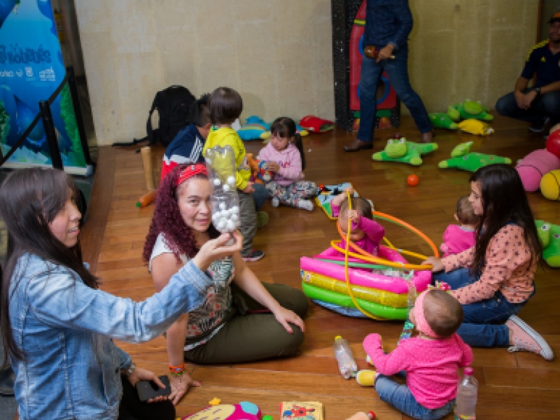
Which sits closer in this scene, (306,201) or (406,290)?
(406,290)

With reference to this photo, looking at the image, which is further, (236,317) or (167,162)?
(167,162)

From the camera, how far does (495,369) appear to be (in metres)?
2.49

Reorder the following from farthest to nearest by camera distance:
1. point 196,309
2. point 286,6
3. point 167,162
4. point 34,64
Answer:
point 286,6 > point 34,64 > point 167,162 > point 196,309

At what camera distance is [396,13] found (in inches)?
201

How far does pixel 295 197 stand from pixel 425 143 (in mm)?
1907

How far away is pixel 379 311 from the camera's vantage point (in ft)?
9.29

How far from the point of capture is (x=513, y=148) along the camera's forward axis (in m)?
5.31

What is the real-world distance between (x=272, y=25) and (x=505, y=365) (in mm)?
4759

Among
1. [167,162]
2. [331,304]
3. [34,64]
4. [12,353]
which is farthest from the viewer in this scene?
[34,64]

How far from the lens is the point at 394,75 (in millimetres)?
5344

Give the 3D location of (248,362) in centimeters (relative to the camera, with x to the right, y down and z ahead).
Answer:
(-15, 73, 263)

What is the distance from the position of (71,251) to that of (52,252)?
0.07 m

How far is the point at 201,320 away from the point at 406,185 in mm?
2661

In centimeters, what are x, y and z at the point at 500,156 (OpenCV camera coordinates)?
(204, -50, 511)

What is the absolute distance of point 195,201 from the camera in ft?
7.23

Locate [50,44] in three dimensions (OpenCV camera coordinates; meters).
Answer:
(-2.01, -1.45, 4.85)

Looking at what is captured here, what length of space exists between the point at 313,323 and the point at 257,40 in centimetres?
418

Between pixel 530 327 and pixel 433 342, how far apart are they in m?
0.83

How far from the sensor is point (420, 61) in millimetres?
6484

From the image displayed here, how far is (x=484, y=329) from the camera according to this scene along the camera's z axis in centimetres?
260

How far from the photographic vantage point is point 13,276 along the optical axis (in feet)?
5.16

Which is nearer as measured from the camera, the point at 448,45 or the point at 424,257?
the point at 424,257
